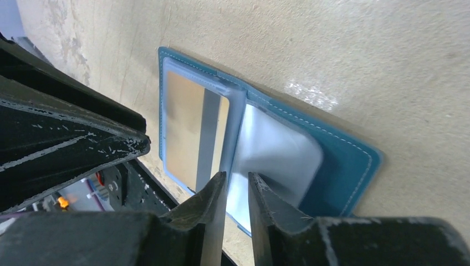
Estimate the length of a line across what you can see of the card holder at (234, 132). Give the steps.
Real size ≈ 14.3 cm
Edges: (159, 114), (352, 211)
Size in pixels = √((352 − 159)² + (211 − 114)²) = 216 px
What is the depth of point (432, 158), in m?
0.093
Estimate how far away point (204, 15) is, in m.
0.144
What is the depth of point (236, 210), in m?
0.174
